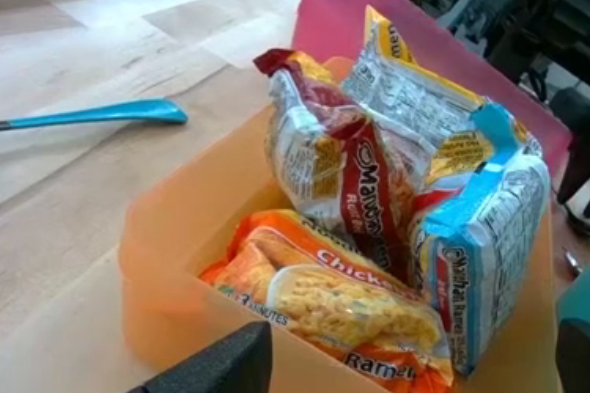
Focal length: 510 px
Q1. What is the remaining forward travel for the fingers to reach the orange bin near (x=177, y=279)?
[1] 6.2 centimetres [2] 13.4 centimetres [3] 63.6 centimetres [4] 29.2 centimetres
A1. 1

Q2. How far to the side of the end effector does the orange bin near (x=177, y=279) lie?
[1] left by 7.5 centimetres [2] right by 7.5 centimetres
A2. 1

